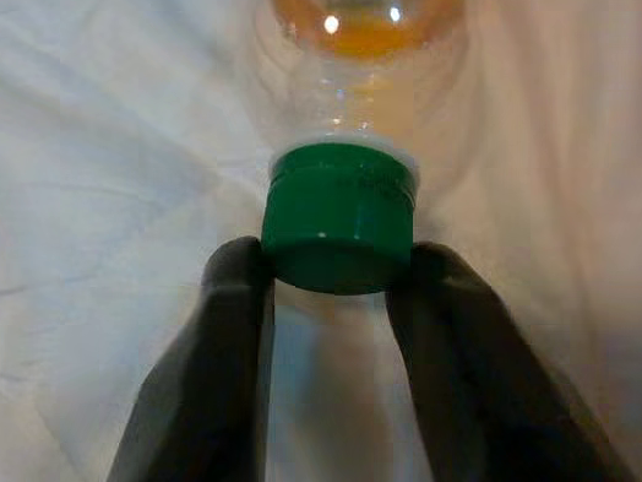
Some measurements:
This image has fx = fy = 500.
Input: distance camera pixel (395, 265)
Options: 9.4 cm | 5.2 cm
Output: 9.4 cm
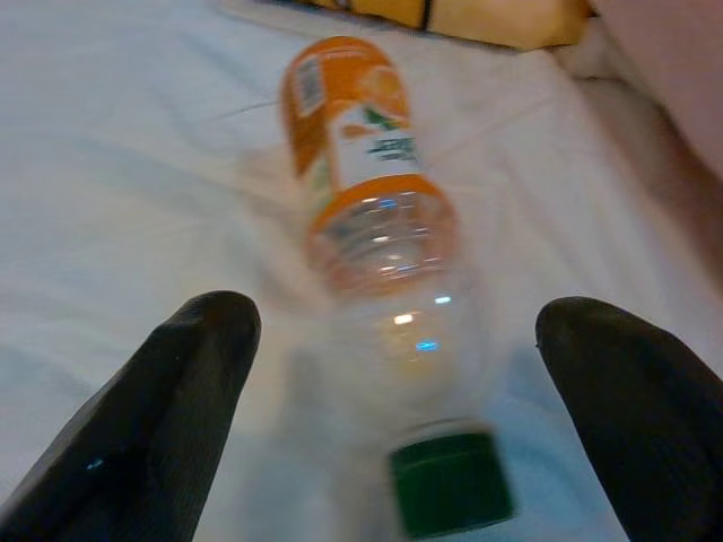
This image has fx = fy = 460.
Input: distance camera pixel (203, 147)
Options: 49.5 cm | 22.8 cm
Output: 22.8 cm
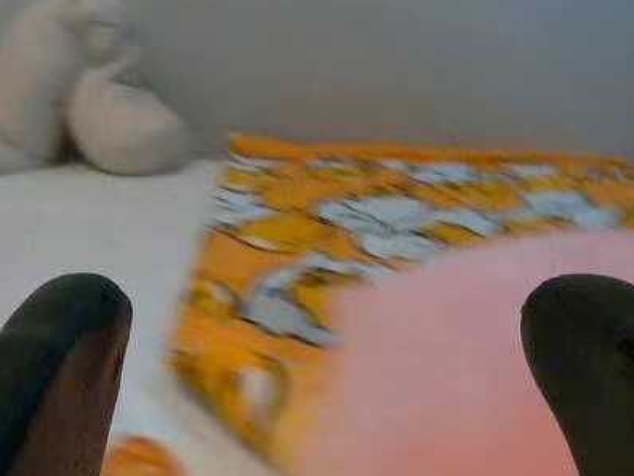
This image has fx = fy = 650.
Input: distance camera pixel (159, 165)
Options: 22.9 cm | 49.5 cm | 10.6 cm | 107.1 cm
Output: 107.1 cm
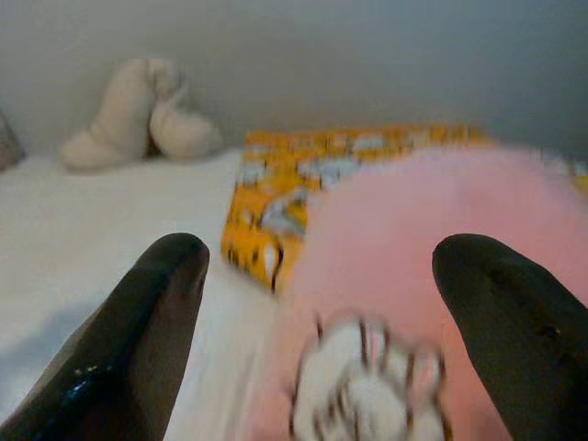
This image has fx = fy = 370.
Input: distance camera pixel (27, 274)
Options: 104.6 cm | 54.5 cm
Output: 54.5 cm
